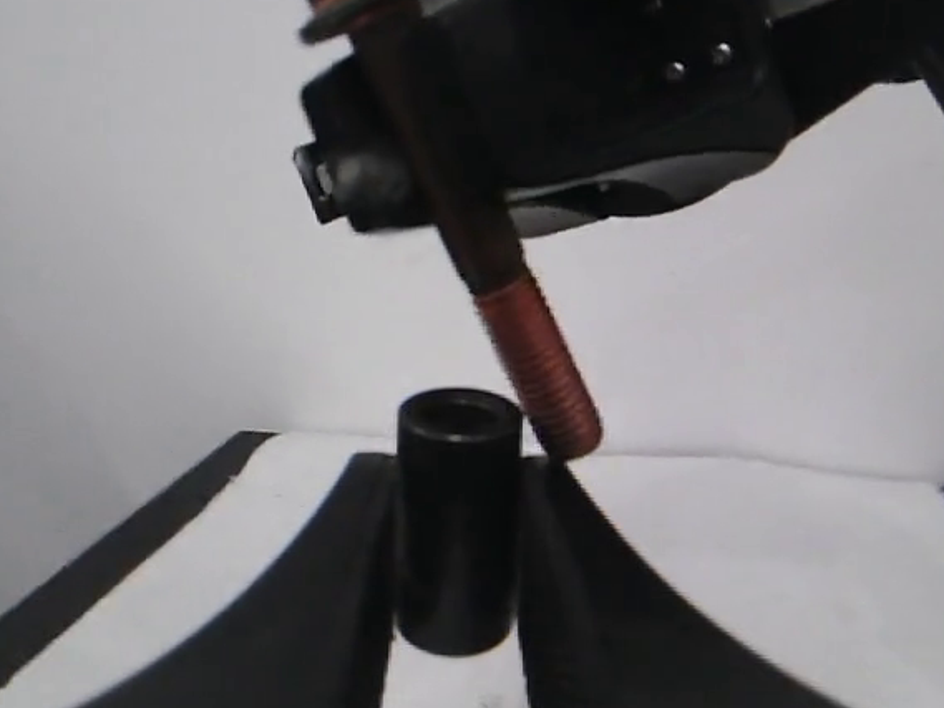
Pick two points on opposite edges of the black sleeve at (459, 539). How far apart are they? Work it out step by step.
Real size ≈ 3.6 cm
Edge pixels: (459, 388), (459, 657)
Size in the image = 657 - 388 = 269 px
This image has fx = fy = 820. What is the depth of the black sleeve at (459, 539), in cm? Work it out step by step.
Depth = focal length × real size / size in the image = 820 × 3.6 / 269 = 11.0 cm
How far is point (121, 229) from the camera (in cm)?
78.9
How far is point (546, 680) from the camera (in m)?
0.09
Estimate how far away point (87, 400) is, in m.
0.89
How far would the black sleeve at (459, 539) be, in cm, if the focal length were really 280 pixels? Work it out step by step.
Depth = focal length × real size / size in the image = 280 × 3.6 / 269 = 3.7 cm
